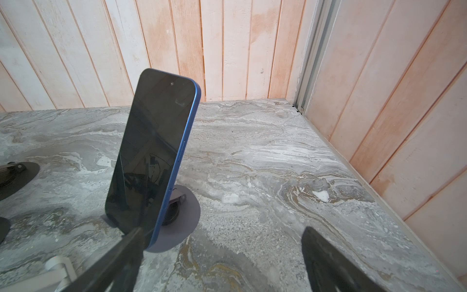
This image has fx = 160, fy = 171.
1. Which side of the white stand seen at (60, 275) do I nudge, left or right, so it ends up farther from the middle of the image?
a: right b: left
a
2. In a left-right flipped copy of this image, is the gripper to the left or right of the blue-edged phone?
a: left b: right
a
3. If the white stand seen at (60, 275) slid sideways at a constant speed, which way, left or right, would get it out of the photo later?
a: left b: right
b
